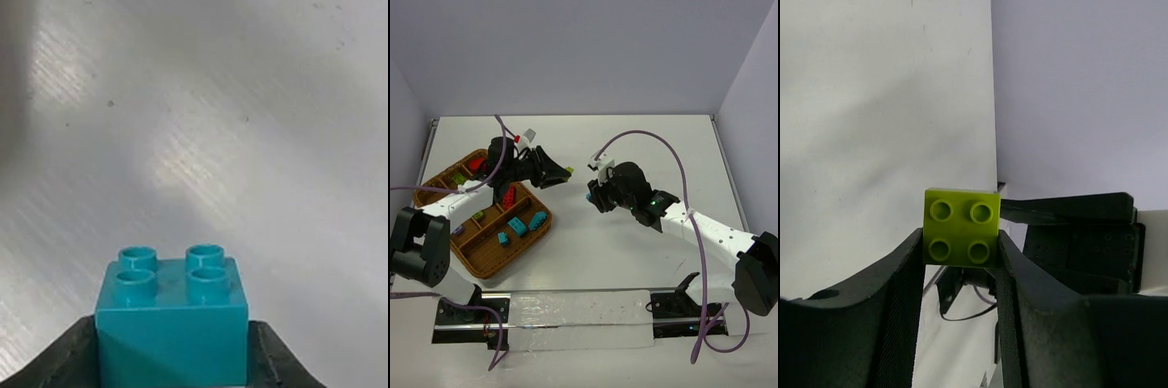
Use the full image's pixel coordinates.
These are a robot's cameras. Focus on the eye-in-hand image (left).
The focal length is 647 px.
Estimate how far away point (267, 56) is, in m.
0.306
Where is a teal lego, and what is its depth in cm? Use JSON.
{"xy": [171, 321], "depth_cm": 13.5}
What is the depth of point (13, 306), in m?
0.294
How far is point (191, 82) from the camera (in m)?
0.305
